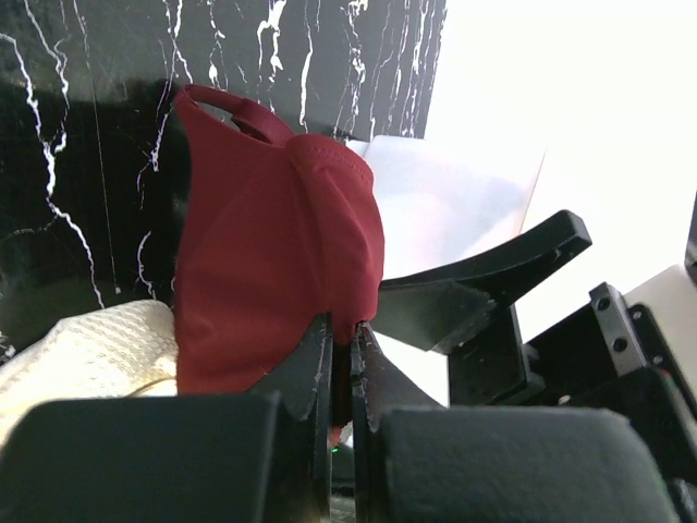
How far away from the viewer does pixel (x=2, y=120) sit? No need to be exact. Write numbers in words.
Fourteen centimetres.

Give the depth of pixel (x=35, y=343) relative to the camera. No need to be exact. Write numbers in words.
Seventeen centimetres.

Can you tell me whether pixel (x=636, y=170) or pixel (x=97, y=90) is closer to the camera?
Pixel (x=97, y=90).

Work out whether pixel (x=340, y=105) or pixel (x=600, y=314) is the more distant one.
Pixel (x=340, y=105).

Using depth, how far is pixel (x=156, y=124) from pixel (x=636, y=170)? No need to be exact. Write numbers in words.
Sixty-four centimetres.

Pixel (x=156, y=124) is how far from the camera? No need to be exact. Write numbers in words.
Twenty centimetres.

Can you measure pixel (x=97, y=90) to pixel (x=35, y=343)? No need to be exact. Write numbers in words.
Eleven centimetres.

